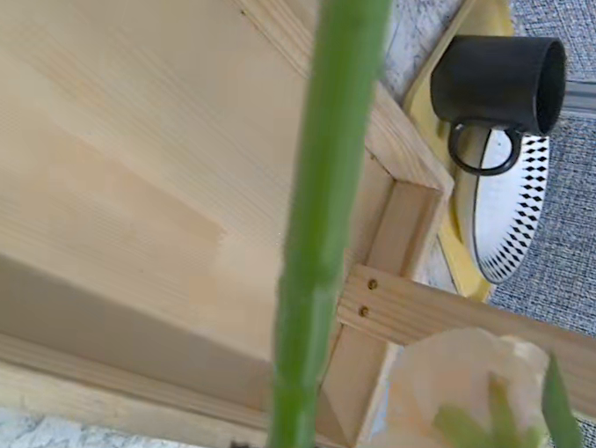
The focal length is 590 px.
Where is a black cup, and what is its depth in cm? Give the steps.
Pixel: (500, 78)
Endpoints: (432, 105), (561, 105)
Span in pixels = 561 - 432 = 129 px
Physical span ≈ 11.4 cm
Distance = focal length × physical span / span in pixels = 590 × 11.4 / 129 = 52.1 cm
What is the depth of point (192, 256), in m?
0.36
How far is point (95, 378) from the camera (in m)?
0.28
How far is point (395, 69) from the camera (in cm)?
50.4
